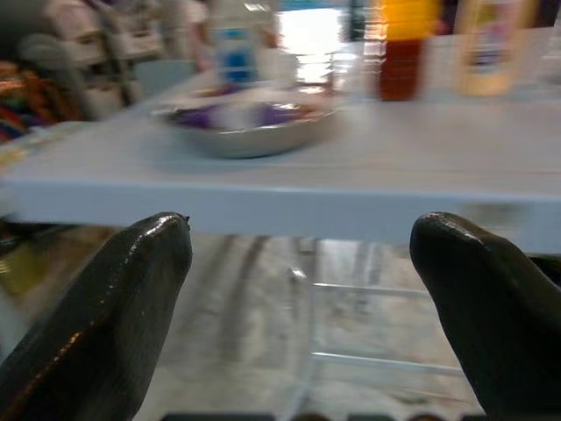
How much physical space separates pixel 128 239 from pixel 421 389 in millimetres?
959

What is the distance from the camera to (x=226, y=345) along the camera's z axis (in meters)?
1.020

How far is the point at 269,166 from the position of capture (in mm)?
271

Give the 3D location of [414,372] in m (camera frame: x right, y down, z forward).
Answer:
(0.327, 0.403, 0.894)

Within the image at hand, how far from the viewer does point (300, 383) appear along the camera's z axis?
2.935ft

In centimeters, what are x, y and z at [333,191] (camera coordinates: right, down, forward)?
(3.2, -1.3, 23.1)

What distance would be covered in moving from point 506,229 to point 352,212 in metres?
0.091

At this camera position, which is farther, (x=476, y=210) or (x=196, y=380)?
(x=196, y=380)

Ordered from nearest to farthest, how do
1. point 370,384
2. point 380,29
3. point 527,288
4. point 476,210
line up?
point 527,288
point 476,210
point 380,29
point 370,384

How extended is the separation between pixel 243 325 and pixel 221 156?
881 mm

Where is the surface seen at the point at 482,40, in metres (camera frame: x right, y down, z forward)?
(0.189, -0.163, 0.338)

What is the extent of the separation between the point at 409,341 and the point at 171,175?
0.892m

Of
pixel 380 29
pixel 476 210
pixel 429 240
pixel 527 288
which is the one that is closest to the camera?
pixel 527 288

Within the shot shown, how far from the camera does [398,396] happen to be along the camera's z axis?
33.36 inches

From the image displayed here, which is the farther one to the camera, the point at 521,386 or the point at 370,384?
the point at 370,384

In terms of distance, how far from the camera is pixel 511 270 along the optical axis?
0.067 meters

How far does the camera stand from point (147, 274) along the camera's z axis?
0.070 metres

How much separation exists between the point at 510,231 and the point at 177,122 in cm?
25.2

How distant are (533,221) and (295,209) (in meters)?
0.141

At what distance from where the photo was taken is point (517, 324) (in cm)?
6.3

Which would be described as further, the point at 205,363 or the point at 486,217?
the point at 205,363

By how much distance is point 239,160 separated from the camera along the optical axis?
0.932 ft

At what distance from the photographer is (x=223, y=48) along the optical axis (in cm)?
37.0
